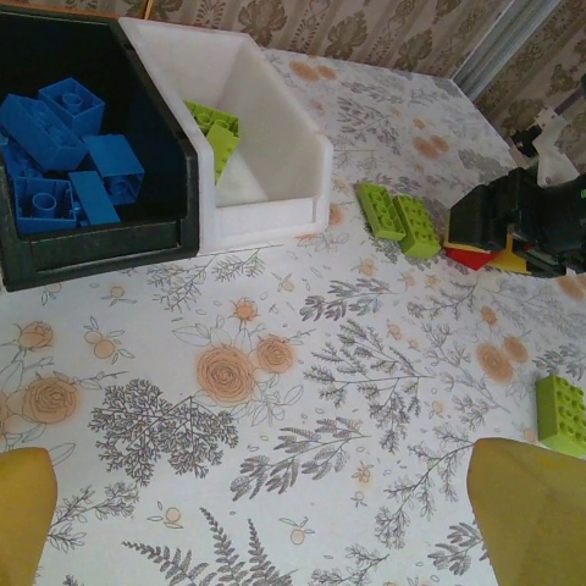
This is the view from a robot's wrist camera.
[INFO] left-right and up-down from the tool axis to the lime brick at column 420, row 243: 15.6 cm right, then 8.1 cm down.
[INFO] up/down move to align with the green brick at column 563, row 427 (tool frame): 19.1 cm down.
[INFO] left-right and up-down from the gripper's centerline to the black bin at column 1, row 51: 16.8 cm left, then 8.0 cm up.
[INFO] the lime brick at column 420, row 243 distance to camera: 44.7 cm.
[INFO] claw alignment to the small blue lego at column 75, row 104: 12.6 cm left, then 4.7 cm up.
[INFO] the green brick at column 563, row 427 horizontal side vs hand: Right.
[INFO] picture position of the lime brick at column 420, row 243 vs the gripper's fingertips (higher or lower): Higher.
